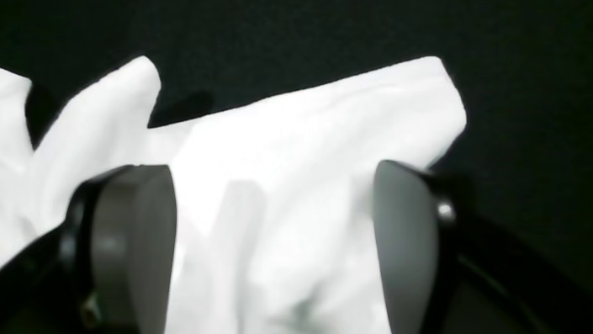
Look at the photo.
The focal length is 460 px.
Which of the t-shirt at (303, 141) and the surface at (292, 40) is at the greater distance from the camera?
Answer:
The surface at (292, 40).
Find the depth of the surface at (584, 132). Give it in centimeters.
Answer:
18.8 cm.
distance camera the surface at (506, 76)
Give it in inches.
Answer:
7.7 in.
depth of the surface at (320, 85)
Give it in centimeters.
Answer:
19.5 cm.
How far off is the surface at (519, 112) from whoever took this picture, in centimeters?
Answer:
19.0 cm.
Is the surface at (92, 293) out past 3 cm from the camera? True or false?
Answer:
True.
